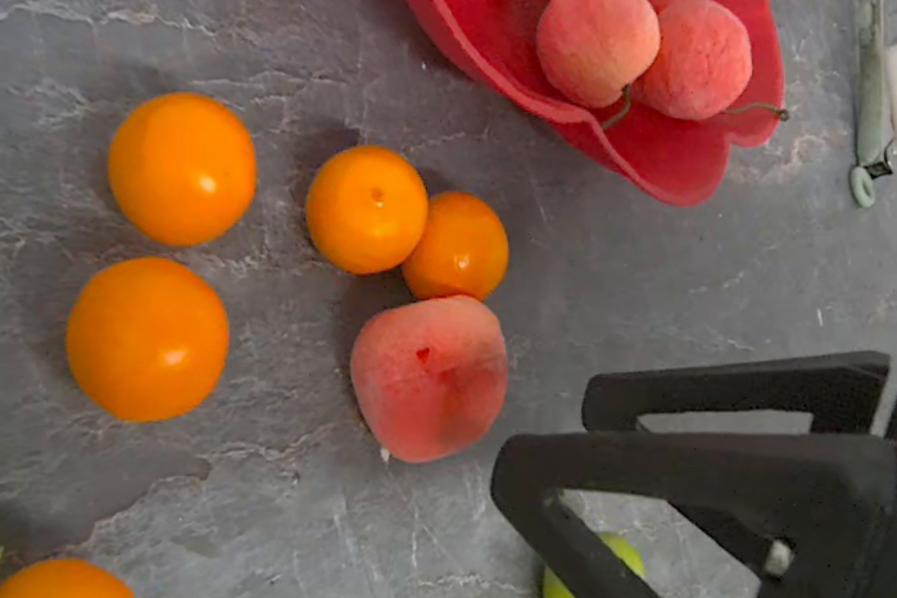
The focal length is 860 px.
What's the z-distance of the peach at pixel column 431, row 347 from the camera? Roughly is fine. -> 0.22 m
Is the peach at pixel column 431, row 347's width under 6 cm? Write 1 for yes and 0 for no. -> 1
